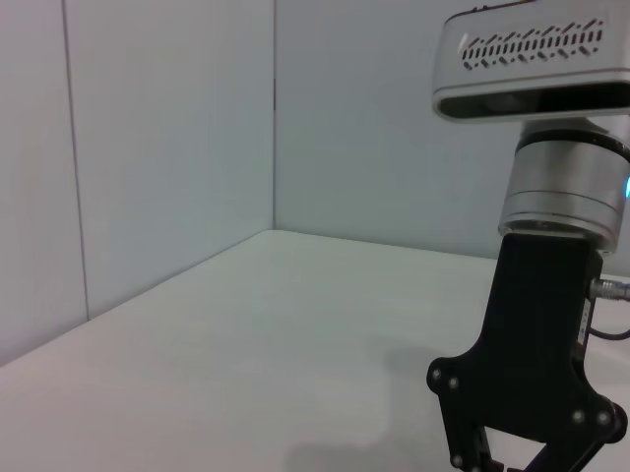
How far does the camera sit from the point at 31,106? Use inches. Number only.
19.2
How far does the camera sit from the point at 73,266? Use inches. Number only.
22.0
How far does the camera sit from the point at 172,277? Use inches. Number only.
27.8
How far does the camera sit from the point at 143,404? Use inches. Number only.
17.6
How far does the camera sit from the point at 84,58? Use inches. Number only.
20.9
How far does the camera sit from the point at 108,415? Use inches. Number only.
17.0
